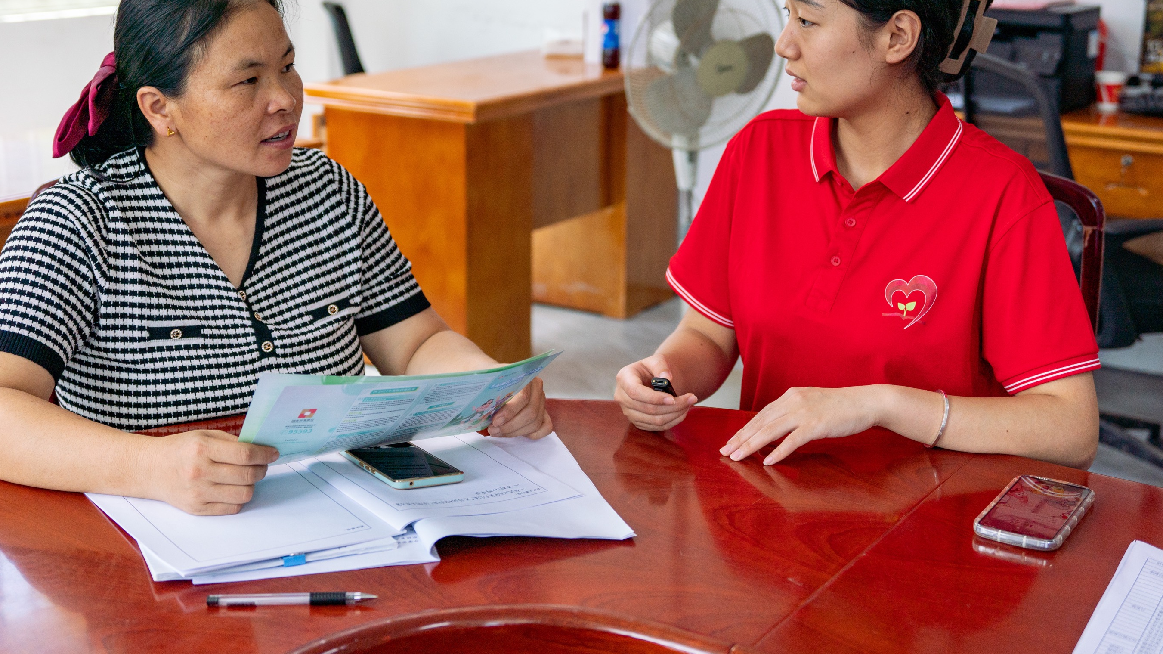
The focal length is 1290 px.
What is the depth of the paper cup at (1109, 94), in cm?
364.6
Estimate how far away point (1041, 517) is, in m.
1.28
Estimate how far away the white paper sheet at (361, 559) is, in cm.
117.4
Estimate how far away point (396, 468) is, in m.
1.35
